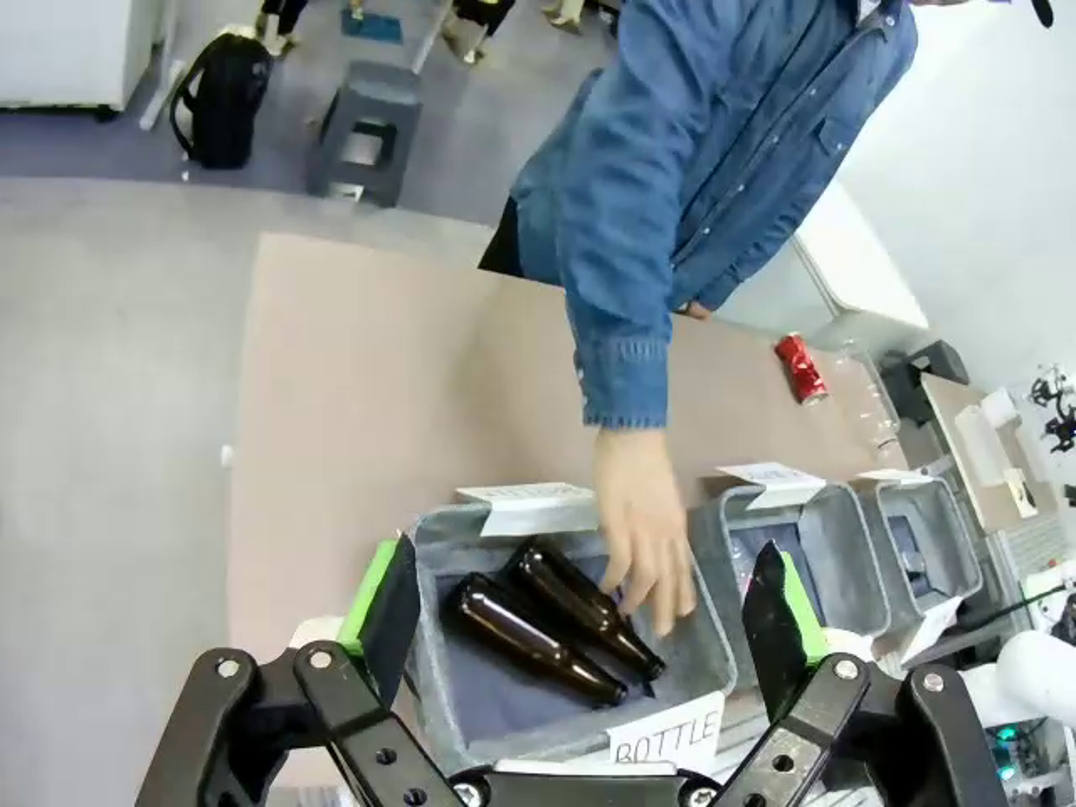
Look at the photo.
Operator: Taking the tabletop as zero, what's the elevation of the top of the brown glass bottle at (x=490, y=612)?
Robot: 0.054 metres
